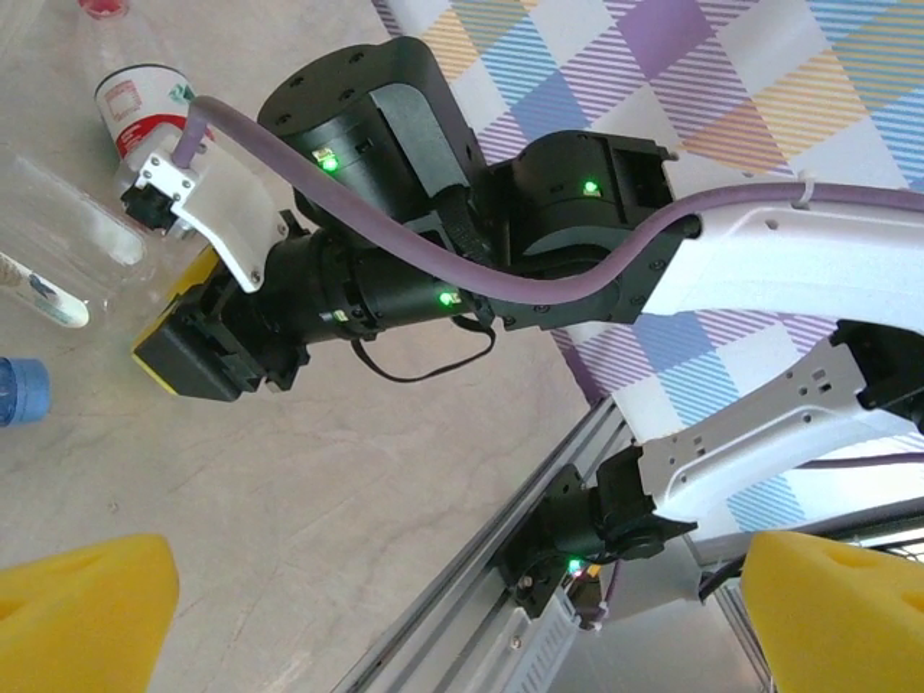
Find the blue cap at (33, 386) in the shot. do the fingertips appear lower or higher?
Lower

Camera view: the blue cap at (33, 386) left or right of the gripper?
Left

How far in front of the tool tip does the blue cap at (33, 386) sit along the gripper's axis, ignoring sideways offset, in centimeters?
Approximately 15.8 centimeters

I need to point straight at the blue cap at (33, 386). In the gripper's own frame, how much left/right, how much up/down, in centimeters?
Left: 19.5 centimeters / down: 5.7 centimeters

